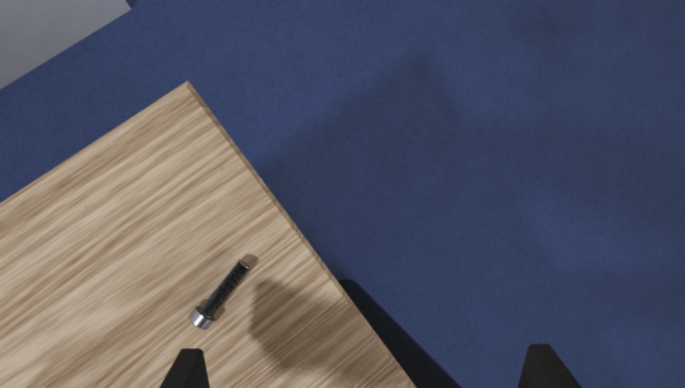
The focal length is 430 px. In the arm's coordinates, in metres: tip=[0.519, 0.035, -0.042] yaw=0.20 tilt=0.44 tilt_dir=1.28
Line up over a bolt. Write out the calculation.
Bolt: at (218, 297)
Going straight down, the gripper lands at: (333, 319)
Gap right in the picture ≈ -0.047 m
Gap up in the picture ≈ 0.017 m
Picture right, in the arm's axes = (cos(yaw), sin(yaw)) = (cos(0.20), sin(0.20)) = (0.980, 0.199)
Picture up, in the arm's axes = (-sin(yaw), cos(yaw)) = (-0.199, 0.980)
Move = gap right × picture right + gap up × picture up = -0.047 × (0.980, 0.199) + 0.017 × (-0.199, 0.980) = (-0.049, 0.007) m
New position = tip + move = (0.519, 0.035) + (-0.049, 0.007) = (0.470, 0.042) m
Length of the move = √((-0.049)² + 0.007²) = 0.049 m
Lined up before moving (within 0.02 m)? 0.049 ≥ 0.02, so no
